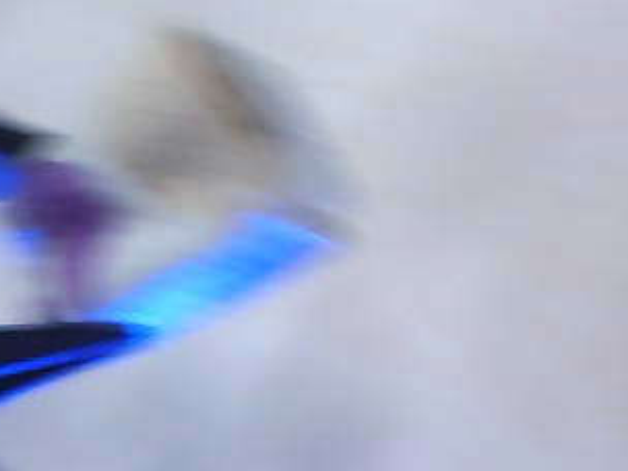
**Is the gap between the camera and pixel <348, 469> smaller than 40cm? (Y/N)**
Y.

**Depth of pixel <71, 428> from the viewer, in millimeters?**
Pixel <71, 428> sits about 329mm away.

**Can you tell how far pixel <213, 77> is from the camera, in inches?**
8.0in from the camera.

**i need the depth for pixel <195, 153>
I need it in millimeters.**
Estimated at 201mm.

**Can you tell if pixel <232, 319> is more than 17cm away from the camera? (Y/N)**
Y.

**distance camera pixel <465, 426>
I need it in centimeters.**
Roughly 26.4cm from the viewpoint.

